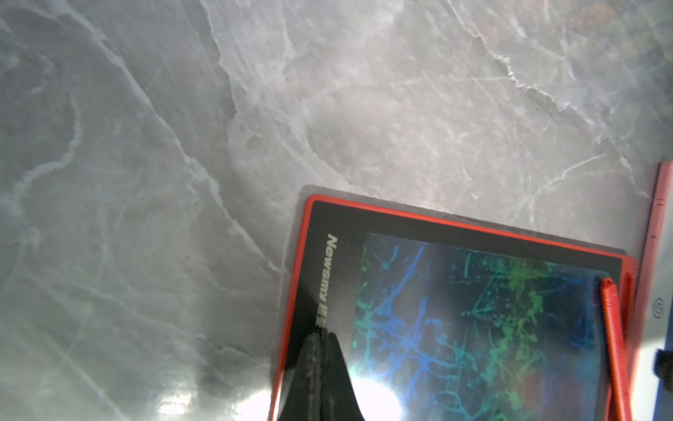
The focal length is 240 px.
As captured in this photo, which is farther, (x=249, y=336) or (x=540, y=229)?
(x=540, y=229)

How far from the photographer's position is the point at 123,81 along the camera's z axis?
0.083 m

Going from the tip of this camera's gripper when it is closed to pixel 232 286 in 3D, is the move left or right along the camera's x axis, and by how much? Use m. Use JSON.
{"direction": "left", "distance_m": 0.038}

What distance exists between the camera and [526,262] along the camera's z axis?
124 millimetres

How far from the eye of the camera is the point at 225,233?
0.092 metres

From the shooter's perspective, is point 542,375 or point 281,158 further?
point 542,375

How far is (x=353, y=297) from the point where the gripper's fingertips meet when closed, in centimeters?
2.0

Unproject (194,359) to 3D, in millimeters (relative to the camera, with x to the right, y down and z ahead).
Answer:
(-51, 53, 89)

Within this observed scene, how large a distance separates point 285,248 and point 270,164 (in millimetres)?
33

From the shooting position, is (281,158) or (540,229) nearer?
(281,158)

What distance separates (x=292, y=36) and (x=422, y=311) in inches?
4.95

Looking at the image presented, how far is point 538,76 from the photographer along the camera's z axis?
0.131 metres

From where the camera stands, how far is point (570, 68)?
0.450ft

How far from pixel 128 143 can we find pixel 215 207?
0.035 m

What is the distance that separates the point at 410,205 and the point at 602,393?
0.544 ft

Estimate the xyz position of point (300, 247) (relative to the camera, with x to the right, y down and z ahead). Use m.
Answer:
(-0.011, 0.014, 0.096)

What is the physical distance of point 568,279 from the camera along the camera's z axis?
0.434ft

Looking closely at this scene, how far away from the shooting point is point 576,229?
13.9 centimetres

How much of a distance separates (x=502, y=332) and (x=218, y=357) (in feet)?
0.443

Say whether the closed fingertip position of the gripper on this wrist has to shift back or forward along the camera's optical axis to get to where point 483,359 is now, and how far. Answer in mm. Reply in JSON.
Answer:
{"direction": "forward", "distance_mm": 22}

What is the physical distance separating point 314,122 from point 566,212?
0.154 meters

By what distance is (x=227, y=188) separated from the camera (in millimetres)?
92

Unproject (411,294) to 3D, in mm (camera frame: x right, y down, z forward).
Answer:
(38, 36, 107)

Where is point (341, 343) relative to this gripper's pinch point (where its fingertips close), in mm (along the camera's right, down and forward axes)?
(6, 2, 3)

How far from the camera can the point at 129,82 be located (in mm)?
84
